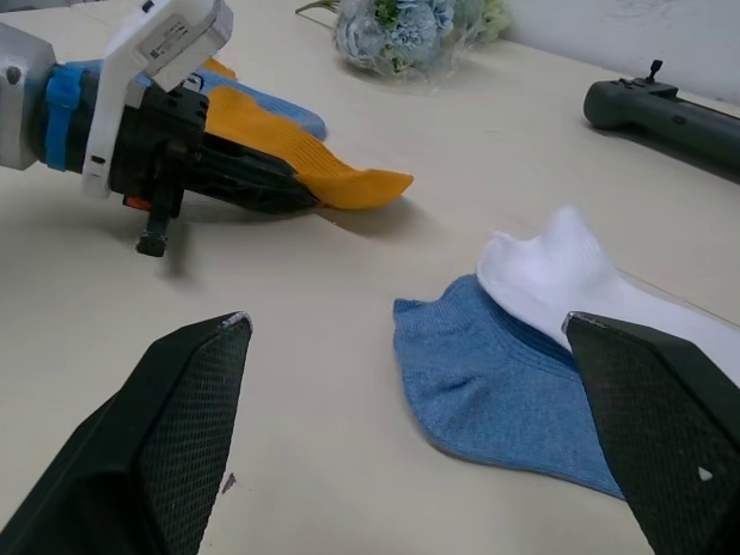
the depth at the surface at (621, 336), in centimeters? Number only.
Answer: 8.1
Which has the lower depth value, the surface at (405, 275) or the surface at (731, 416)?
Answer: surface at (731, 416)
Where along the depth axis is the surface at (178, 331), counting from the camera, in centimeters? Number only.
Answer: 8.0
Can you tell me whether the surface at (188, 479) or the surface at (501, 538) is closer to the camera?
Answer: surface at (188, 479)
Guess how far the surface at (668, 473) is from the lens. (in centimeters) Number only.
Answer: 6.9
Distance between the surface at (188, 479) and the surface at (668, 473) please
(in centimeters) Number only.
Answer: 7.1
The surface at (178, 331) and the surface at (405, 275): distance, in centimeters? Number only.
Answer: 18.3
